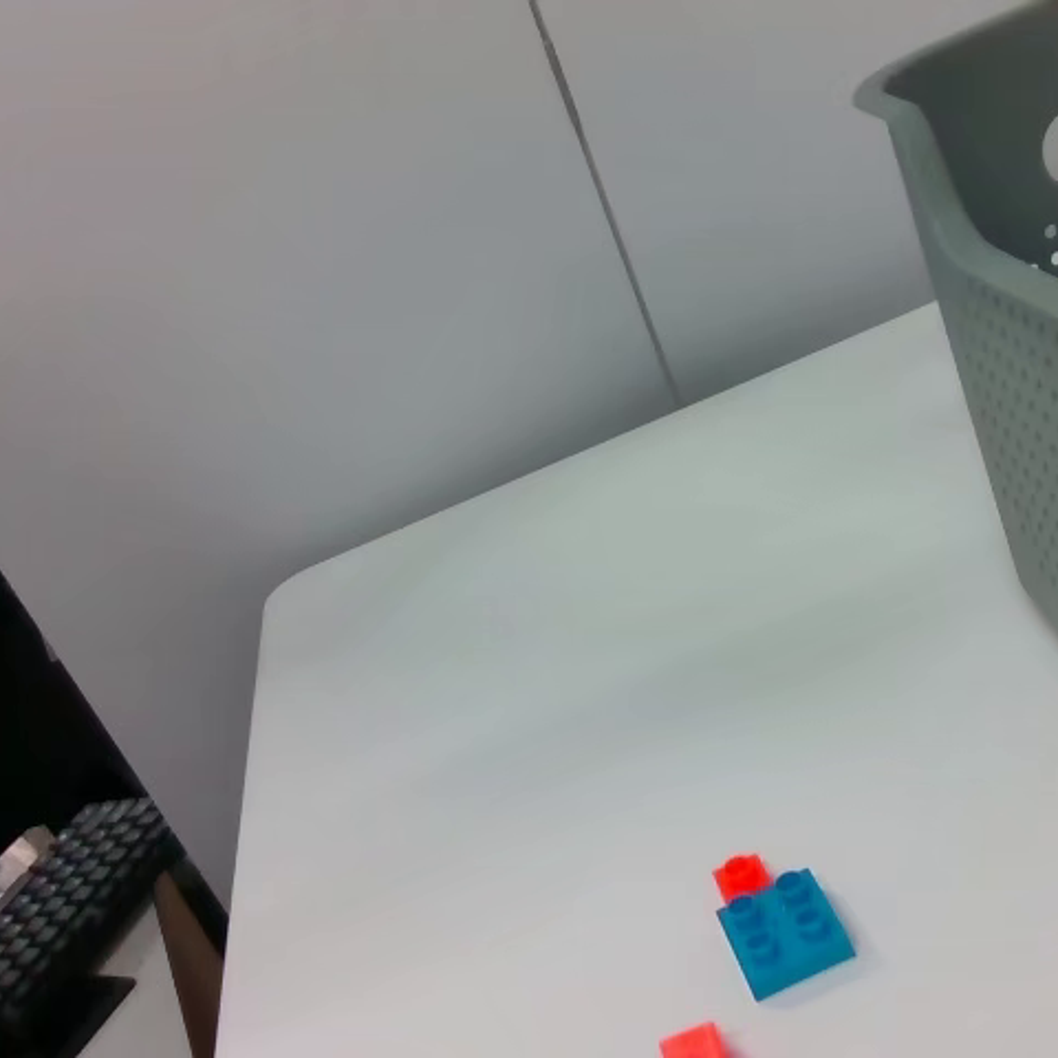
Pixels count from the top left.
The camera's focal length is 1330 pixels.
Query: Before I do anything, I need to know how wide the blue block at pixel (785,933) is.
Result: 0.030m
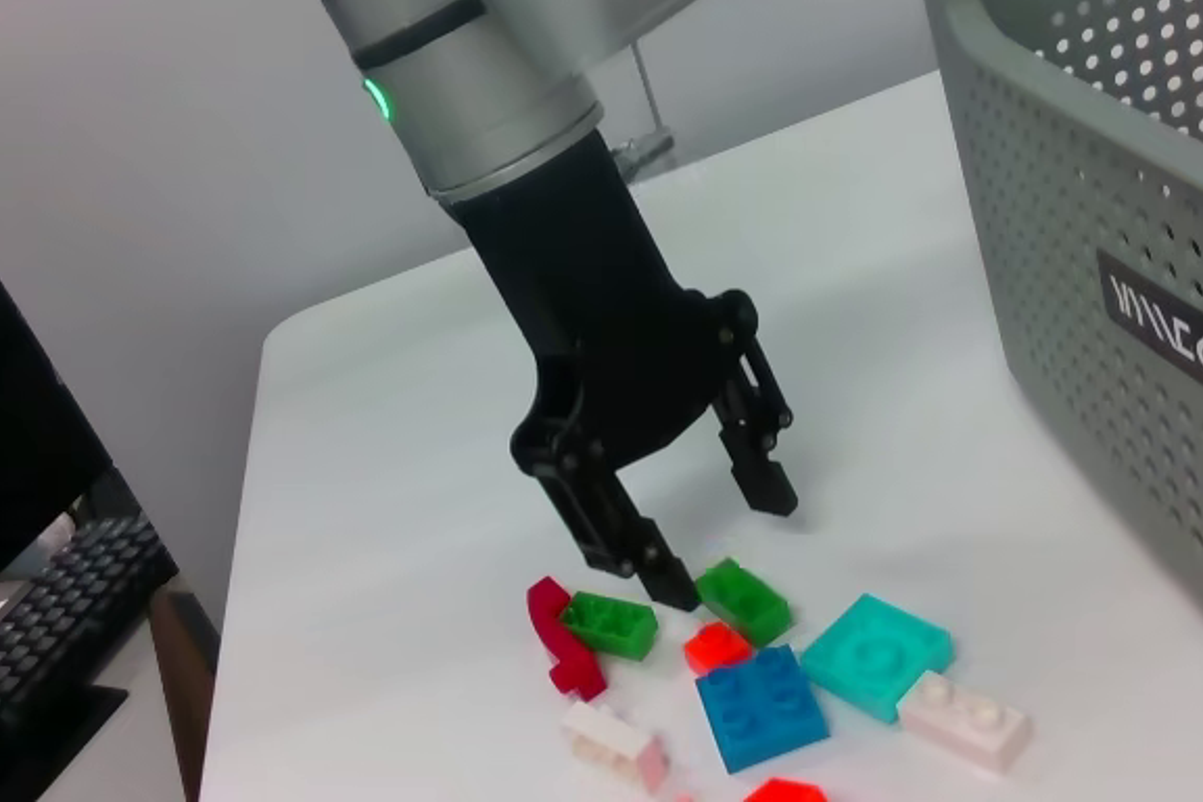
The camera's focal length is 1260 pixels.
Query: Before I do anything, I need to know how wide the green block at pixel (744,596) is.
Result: 0.018m
